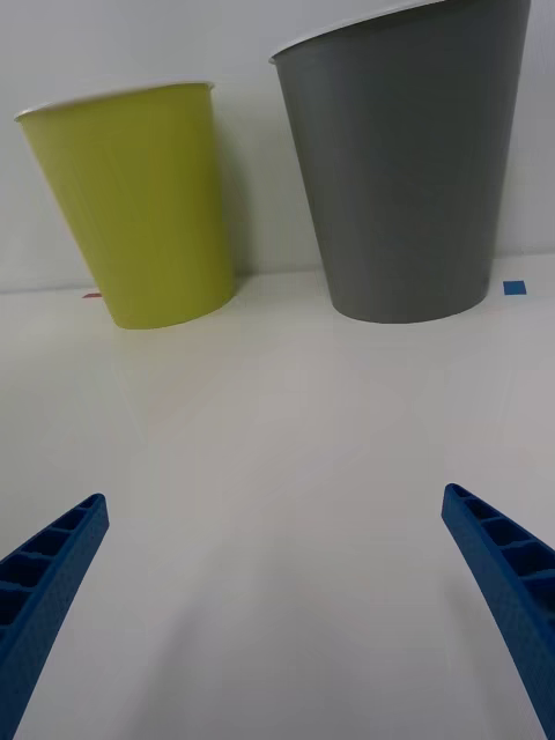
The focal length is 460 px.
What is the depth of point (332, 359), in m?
0.377
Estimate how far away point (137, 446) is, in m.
0.315
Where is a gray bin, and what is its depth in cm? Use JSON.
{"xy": [404, 175], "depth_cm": 34.6}
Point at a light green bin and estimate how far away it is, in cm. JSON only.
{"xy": [146, 208], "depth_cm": 45.2}
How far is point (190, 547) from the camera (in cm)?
22.8
